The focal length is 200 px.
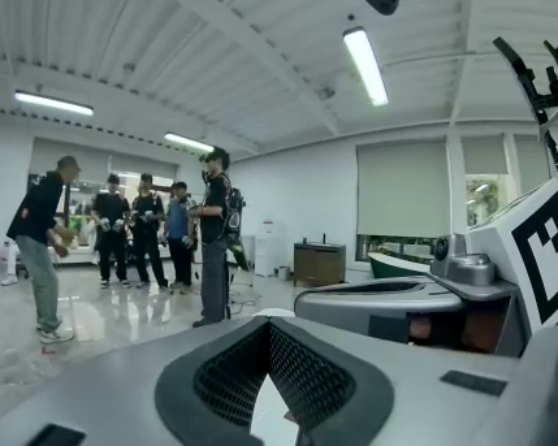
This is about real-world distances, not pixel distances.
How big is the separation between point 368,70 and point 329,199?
2.300 m

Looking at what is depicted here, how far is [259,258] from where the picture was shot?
12.605ft

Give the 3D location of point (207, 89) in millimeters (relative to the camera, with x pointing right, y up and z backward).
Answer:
(-969, 1870, -2318)

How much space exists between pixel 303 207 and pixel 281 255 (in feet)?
3.553

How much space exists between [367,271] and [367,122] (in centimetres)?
251.1

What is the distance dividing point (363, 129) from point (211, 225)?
2947 mm

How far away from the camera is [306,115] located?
304.3cm

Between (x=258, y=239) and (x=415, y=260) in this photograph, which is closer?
(x=415, y=260)

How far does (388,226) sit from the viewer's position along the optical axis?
3123 millimetres

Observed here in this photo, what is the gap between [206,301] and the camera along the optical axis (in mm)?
1776

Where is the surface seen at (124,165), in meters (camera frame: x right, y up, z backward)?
(-3.475, 1.303, -3.617)

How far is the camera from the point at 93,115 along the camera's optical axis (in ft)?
7.795

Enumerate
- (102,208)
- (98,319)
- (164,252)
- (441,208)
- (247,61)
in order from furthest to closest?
(164,252) → (441,208) → (102,208) → (247,61) → (98,319)

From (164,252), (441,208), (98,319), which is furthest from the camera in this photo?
(164,252)

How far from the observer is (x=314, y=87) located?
2.334 meters

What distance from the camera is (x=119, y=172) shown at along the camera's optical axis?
3.549 meters

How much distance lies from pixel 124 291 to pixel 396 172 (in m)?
4.576

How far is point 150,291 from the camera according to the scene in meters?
2.381

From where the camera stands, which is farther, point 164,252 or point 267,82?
point 164,252

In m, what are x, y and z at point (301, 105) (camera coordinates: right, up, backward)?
(0.361, 1.812, -2.792)

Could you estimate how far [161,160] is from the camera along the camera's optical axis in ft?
13.880

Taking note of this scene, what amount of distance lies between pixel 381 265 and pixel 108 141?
5491mm
